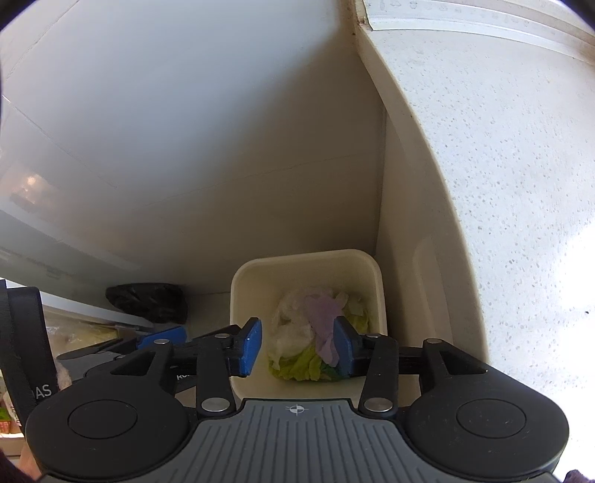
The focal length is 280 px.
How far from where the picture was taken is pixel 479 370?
7.0cm

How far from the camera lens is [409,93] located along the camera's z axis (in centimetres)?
11.7

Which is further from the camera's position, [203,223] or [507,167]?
[203,223]

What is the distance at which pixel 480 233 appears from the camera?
0.299 ft

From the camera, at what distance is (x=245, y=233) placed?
0.507 meters

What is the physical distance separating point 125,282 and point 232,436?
86.6 cm

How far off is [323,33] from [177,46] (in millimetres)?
116

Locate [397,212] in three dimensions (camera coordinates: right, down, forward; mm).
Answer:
(122, -56, 324)

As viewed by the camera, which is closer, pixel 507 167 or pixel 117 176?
pixel 507 167

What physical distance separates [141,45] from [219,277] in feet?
2.194

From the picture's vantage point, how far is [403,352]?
3.40 inches

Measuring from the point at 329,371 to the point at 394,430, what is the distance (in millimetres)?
492

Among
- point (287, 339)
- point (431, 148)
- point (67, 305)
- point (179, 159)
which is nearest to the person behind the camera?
point (431, 148)

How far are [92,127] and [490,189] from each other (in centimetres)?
34.0

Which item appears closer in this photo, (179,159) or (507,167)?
(507,167)

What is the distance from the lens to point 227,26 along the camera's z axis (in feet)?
0.491

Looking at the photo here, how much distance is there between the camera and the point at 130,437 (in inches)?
1.59

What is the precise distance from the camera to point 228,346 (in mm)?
93

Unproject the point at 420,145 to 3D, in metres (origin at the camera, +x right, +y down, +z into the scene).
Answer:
(0.057, -0.053, 0.113)

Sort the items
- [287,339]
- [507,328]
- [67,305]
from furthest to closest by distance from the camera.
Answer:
[67,305], [287,339], [507,328]

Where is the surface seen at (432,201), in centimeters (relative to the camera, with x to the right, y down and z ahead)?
(6.1, -2.6, 11.5)

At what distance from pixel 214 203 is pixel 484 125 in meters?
0.362

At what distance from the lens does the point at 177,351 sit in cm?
8.3
